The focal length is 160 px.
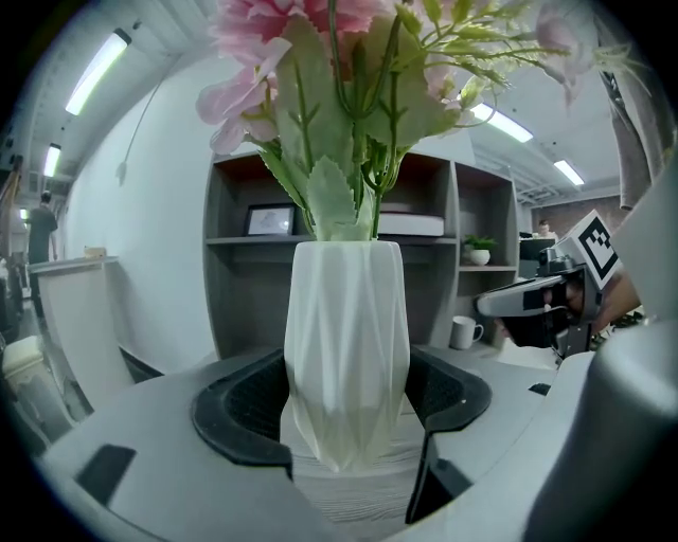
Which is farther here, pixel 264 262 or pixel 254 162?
pixel 264 262

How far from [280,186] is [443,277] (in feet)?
1.756

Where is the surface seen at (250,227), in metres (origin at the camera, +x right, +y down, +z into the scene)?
(-0.264, -0.126, 0.418)

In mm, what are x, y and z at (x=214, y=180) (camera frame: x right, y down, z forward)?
(-330, -234, 317)

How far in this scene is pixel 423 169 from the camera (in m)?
0.376

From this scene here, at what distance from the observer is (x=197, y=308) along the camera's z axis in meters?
0.482

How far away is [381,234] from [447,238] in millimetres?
167

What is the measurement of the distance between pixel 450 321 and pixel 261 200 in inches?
24.87

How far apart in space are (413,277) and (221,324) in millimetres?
570

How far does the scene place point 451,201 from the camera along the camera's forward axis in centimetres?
33.4

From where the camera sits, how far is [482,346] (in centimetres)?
40.9

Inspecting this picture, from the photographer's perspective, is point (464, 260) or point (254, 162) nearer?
point (254, 162)

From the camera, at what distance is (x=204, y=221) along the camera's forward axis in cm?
31.2

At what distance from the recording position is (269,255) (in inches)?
17.38

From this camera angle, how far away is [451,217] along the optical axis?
0.343m

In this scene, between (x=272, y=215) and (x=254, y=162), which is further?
(x=272, y=215)

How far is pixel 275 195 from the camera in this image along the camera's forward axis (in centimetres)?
43.3

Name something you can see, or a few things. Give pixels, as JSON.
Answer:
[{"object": "faceted white vase", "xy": [346, 348]}]
